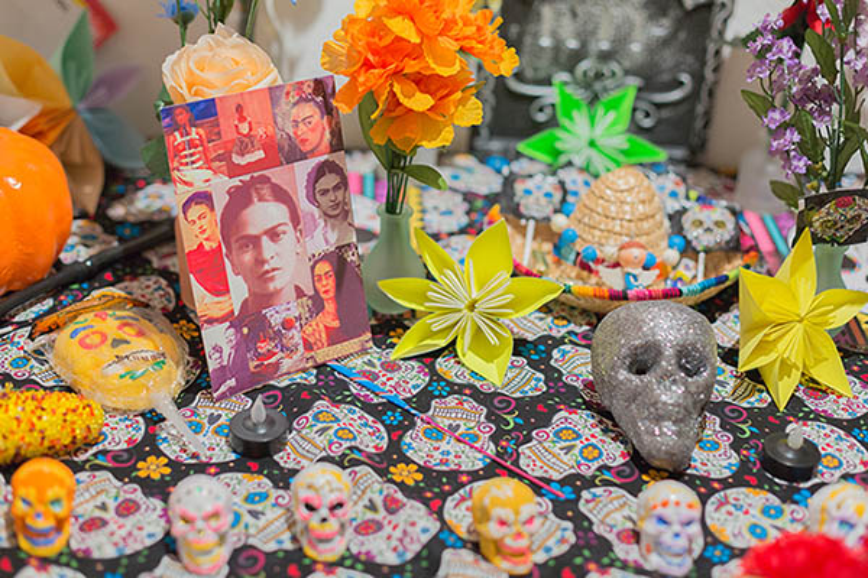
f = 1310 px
the yellow paper star at (469, 302) vs the small white skull at (321, 510), which is further away
The yellow paper star

how wide the green flower vase at (389, 260) is? No need to be exact. Spell it out.
Five centimetres

Longest visible extent of the small white skull at (321, 510)? No need to be exact. Spell it out.
Six centimetres

What's the actual width across the glittery silver skull at (656, 377)? No need to be exact. Spell it out.
Eight centimetres

Would you mind estimating how wide the collage photo strip at (268, 230) is? No need to be exact. Spell it out.
Twelve centimetres

Quick one: is the yellow sugar skull candy at (120, 359) under 20 centimetres wide? (Y/N)
Y

how long is the thing, the collage photo strip at (268, 230)
No need to be exact. Spell it out.
Twenty centimetres

